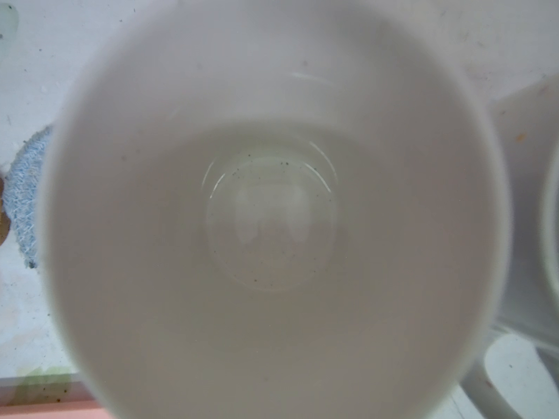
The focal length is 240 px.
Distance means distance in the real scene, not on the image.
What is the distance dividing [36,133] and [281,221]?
163 millimetres

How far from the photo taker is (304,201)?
0.399 ft

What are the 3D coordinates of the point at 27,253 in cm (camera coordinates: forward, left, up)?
(13.5, 15.9, -2.6)

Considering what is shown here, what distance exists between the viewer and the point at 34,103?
0.14 meters

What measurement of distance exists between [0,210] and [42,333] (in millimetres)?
78

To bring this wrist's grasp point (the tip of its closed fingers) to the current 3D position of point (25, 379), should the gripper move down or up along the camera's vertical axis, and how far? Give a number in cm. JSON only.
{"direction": "down", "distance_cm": 5.1}

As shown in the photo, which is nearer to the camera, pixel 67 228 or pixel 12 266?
pixel 67 228

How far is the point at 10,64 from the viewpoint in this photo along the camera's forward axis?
13.9cm

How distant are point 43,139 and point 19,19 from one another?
0.07 m

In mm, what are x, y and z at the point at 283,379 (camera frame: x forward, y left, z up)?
(63, -1, -44)

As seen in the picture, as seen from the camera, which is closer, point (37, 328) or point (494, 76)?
point (37, 328)

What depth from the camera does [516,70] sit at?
17.0 centimetres

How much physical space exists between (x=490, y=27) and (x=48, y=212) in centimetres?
24.8

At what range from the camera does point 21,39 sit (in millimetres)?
140

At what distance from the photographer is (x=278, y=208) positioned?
12.1 cm

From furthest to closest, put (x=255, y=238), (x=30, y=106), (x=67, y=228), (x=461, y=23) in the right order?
(x=461, y=23) > (x=30, y=106) > (x=255, y=238) > (x=67, y=228)

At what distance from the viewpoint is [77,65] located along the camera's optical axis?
143mm

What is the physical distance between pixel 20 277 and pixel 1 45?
0.450 feet

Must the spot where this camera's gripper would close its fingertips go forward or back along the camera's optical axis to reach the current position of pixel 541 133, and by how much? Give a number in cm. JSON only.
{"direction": "back", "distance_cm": 2.9}

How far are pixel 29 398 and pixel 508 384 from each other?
329mm

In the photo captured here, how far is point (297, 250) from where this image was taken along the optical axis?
12.2cm

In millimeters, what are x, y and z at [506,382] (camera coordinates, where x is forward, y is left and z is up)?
(172, -159, -114)

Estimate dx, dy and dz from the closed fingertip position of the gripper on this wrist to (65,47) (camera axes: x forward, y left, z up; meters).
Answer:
(0.050, 0.130, 0.150)

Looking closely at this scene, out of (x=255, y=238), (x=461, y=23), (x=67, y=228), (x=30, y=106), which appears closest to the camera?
(x=67, y=228)

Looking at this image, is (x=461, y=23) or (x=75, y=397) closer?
(x=75, y=397)

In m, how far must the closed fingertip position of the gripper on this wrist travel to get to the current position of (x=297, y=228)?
0.06

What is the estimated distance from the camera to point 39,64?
0.463ft
